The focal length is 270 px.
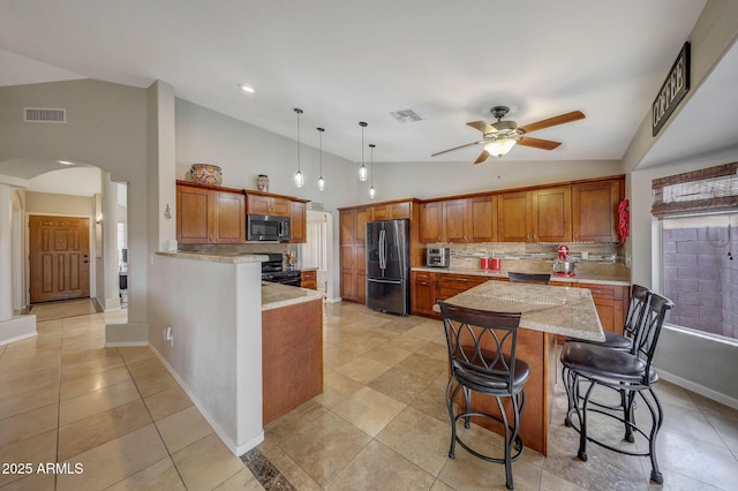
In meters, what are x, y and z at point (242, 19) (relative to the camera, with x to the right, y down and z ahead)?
(-1.01, -1.82, 2.14)

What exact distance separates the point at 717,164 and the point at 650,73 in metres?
1.17

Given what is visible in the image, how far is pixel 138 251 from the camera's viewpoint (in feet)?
11.6

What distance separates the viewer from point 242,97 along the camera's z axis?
3.57m

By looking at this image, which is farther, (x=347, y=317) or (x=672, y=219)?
(x=347, y=317)

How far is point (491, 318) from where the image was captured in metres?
1.38

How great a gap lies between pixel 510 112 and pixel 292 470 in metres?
3.68

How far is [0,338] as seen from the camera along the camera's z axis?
139 inches

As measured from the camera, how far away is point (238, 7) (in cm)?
203

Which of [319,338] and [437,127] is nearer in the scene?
[319,338]

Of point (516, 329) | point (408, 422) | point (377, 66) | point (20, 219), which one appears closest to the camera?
point (516, 329)

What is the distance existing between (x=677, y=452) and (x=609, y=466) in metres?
0.55

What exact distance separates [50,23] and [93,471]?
3727 millimetres

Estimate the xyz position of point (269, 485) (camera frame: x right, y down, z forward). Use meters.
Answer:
(-0.56, 1.35, 1.50)

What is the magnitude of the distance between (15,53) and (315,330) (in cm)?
446

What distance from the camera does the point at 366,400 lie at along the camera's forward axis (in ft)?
7.55

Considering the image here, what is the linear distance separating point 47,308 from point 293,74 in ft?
23.3

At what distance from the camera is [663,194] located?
2.78 metres

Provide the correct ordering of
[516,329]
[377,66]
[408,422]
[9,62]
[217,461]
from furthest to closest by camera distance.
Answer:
[9,62]
[377,66]
[408,422]
[217,461]
[516,329]

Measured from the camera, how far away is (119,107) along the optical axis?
11.5 feet

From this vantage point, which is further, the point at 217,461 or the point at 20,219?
the point at 20,219

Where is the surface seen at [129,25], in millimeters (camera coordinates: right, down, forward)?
(-2169, -1991, 2424)

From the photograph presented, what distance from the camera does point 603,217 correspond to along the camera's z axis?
11.8 feet
